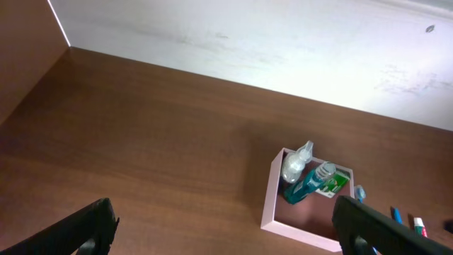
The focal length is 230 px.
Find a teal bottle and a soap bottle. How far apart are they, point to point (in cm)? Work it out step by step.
Teal bottle: at (320, 174), depth ≈ 49.7 cm
Soap bottle: at (298, 159), depth ≈ 52.0 cm
Gap in the image plane ≈ 5.1 cm
Depth gap = 52.0 - 49.7 = 2.3 cm
Total distance = √(gap in the image plane² + depth gap²) = √(5.1² + 2.3²) = 5.6 cm
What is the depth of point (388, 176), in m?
0.718
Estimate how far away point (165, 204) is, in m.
0.561
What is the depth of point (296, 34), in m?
0.648
